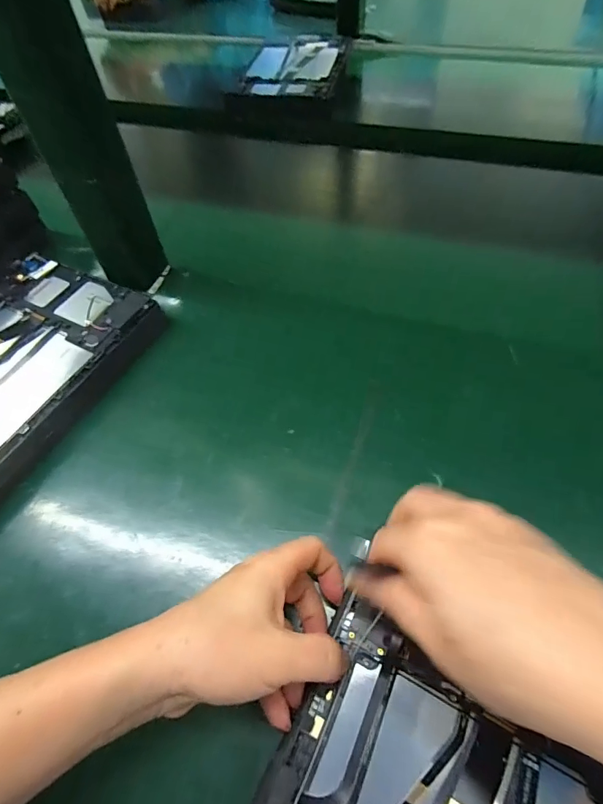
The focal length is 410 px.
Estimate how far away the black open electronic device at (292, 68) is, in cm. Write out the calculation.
Opposite edges: (247, 67), (342, 69)
Actual size ≈ 15.1 cm
Size in pixels = sqrt((342 - 247)^2 + (69 - 67)^2) = 95 px
Distance = focal length * actual size / size in pixels = 410 * 15.1 / 95 = 65.2 cm
